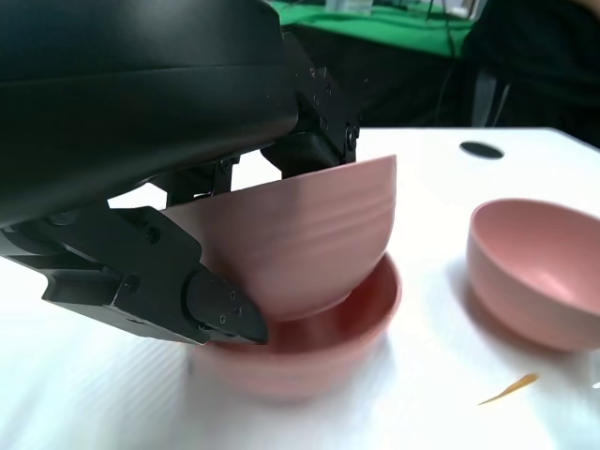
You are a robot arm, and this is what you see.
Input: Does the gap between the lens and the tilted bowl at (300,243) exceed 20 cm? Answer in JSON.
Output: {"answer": false}
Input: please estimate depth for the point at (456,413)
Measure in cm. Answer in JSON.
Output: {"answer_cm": 19.6}
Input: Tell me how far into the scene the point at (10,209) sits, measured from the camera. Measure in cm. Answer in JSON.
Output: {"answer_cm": 5.6}
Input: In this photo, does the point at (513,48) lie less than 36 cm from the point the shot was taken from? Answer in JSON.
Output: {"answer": false}
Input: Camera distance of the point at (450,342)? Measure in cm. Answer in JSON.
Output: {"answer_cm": 23.6}
